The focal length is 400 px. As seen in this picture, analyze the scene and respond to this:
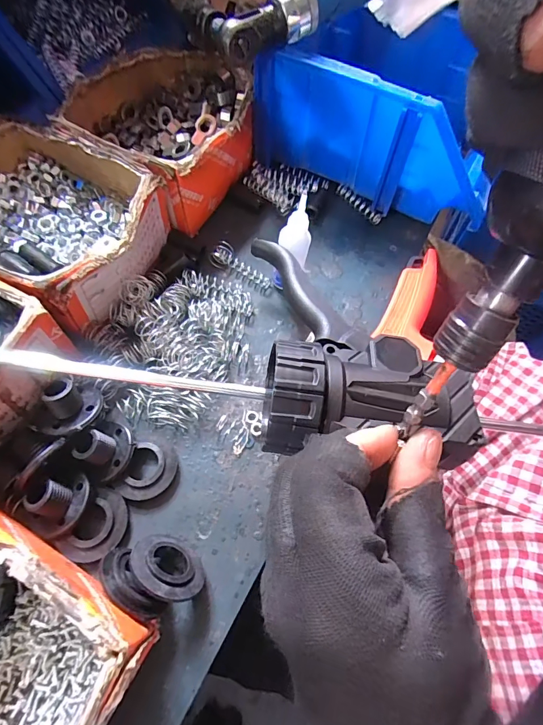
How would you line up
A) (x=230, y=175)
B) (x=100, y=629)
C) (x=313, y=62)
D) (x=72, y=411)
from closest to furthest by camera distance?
(x=100, y=629) → (x=72, y=411) → (x=313, y=62) → (x=230, y=175)

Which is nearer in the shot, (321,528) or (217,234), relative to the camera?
(321,528)

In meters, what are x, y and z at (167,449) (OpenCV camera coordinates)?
(-0.075, 0.063, 0.286)

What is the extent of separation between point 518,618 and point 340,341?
0.229m

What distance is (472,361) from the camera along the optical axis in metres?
0.134

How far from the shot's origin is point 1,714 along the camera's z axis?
218 mm

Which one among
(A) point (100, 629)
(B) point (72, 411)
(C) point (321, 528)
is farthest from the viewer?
(B) point (72, 411)

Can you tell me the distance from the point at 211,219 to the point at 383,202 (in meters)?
0.168

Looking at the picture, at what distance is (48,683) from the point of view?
0.224m

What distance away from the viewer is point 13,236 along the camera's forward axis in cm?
33.9

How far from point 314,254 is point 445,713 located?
1.096 ft

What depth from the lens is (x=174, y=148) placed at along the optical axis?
1.218 ft

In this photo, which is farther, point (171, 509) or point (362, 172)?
point (362, 172)

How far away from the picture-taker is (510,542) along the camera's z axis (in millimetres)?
303

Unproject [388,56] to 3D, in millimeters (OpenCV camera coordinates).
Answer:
(110, -289, 378)

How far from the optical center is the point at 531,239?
10.7 centimetres

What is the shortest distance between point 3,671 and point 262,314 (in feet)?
0.941

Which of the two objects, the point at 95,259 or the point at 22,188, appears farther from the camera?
the point at 22,188

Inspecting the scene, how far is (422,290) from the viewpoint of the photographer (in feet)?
1.016

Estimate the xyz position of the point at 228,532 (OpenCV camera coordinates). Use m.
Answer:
(-0.029, 0.115, 0.270)

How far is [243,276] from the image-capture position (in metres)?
0.364

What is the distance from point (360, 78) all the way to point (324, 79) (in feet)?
0.098

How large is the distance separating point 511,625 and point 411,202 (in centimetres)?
35.5
